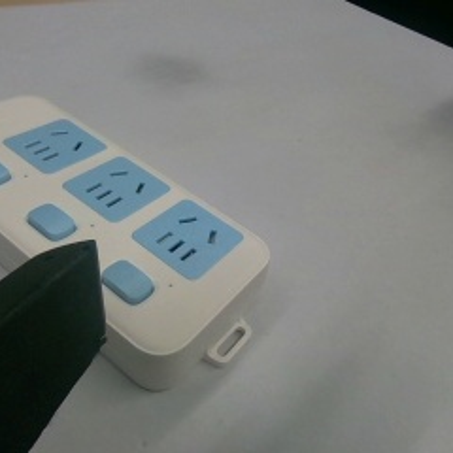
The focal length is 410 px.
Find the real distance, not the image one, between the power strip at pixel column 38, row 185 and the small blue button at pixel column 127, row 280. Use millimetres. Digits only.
65
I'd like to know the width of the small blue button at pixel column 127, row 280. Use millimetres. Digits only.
11
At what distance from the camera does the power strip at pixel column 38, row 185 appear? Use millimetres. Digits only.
174
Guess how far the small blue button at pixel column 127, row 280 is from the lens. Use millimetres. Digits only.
148
